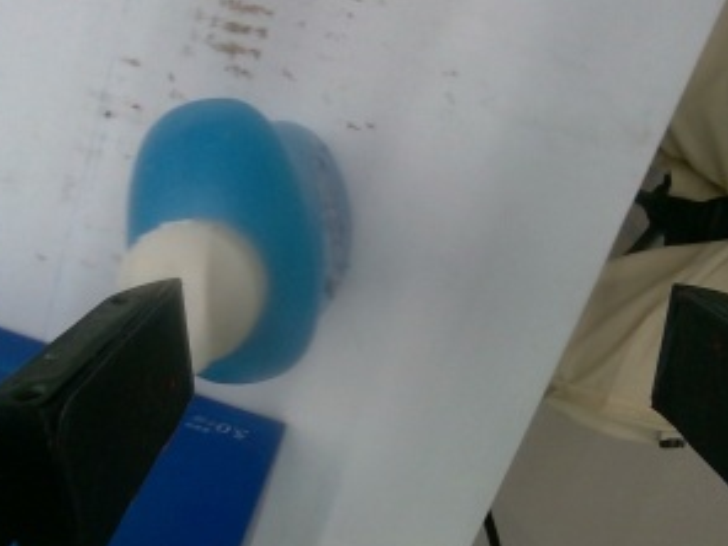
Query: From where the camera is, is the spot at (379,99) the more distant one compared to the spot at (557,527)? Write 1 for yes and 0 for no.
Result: 0
